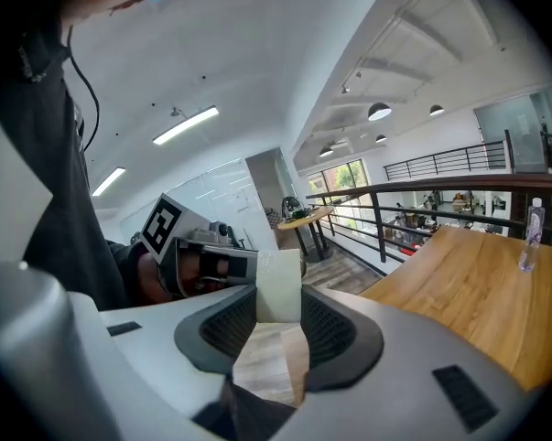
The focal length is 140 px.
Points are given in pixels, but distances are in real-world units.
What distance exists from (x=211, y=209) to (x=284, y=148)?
2.234m

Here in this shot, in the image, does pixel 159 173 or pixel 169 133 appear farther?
pixel 159 173

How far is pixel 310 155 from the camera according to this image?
5.532 meters

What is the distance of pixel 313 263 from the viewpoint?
2.160 m

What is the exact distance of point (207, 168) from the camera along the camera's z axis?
298.6 cm

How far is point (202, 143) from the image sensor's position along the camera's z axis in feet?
9.404

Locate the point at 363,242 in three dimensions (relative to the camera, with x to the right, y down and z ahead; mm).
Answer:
(1213, 298, 1716)

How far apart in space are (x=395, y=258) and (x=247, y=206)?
9.562 feet

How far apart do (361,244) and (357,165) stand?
6.369 meters

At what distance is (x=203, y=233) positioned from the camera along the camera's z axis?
0.158 m

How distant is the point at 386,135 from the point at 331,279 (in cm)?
730.7

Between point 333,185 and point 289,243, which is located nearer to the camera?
point 289,243

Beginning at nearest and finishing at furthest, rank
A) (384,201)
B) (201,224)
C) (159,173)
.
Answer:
(201,224), (159,173), (384,201)

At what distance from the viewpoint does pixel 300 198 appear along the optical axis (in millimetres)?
3258

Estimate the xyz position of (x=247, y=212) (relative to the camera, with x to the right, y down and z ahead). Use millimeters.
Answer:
(-669, -184, 3235)

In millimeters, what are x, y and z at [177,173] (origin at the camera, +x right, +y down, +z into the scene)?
(-2424, -1155, 2918)

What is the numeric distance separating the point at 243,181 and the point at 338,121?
4.417 meters

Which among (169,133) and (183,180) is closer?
(169,133)

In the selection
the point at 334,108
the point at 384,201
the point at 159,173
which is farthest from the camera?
the point at 384,201

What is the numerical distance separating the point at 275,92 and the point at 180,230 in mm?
3351

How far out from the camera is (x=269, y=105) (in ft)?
8.911

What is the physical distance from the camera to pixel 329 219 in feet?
8.718

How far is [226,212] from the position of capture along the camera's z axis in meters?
3.181
